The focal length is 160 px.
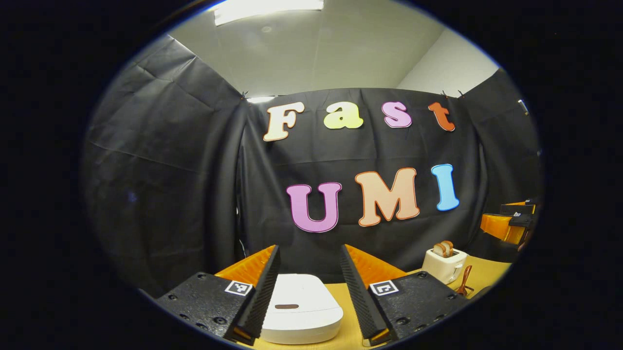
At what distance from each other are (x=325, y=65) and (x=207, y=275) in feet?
5.57

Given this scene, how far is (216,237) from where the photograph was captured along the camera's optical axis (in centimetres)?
60.4

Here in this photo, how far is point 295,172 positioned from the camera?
0.84m

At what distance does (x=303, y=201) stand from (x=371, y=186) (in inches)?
13.80

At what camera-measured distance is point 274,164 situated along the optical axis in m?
0.89

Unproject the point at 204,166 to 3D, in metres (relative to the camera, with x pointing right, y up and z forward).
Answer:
(-0.494, 0.054, 0.599)

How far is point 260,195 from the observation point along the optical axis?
839 mm

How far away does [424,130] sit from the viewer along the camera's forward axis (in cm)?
70.0

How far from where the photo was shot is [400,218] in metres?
0.66

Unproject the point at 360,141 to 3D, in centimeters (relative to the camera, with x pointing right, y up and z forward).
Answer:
(26.1, 21.3, 77.2)

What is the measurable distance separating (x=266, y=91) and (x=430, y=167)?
54.36 inches

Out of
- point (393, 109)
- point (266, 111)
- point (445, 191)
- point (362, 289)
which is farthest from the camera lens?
point (266, 111)

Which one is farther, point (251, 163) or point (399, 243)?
point (251, 163)

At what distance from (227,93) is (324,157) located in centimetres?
78.4

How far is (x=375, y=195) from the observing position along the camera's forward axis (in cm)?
69.6

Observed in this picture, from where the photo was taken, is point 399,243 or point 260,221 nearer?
point 399,243

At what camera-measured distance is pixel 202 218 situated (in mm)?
543
